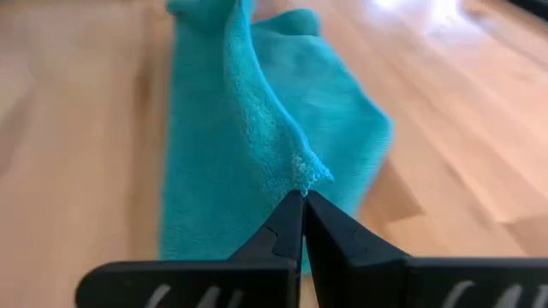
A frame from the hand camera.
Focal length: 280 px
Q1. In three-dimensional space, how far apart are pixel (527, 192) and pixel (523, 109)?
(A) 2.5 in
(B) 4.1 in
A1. B

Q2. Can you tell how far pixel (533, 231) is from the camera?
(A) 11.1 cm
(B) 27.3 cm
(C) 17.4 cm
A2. C

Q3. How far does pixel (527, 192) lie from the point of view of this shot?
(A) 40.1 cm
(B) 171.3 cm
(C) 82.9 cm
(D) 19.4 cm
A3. D

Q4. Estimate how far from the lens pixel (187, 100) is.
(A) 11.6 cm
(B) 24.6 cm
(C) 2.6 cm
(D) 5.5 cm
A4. B

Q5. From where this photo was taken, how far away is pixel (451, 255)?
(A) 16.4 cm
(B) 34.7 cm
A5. A

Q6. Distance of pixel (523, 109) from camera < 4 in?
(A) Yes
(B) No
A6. B

